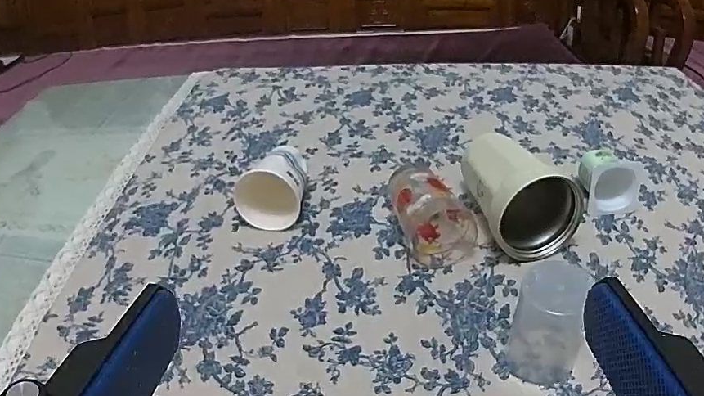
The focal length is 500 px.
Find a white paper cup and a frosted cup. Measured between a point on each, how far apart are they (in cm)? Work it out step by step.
White paper cup: at (267, 191), depth ≈ 49.6 cm
Frosted cup: at (544, 343), depth ≈ 31.5 cm
Difference across the image ≈ 24.4 cm
Depth difference = 49.6 - 31.5 = 18.1 cm
Total distance = sqrt(difference across the image^2 + depth difference^2) = sqrt(24.4^2 + 18.1^2) = 30.4 cm
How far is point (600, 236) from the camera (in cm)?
48.5
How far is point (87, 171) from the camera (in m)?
0.618
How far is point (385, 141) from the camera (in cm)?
67.2
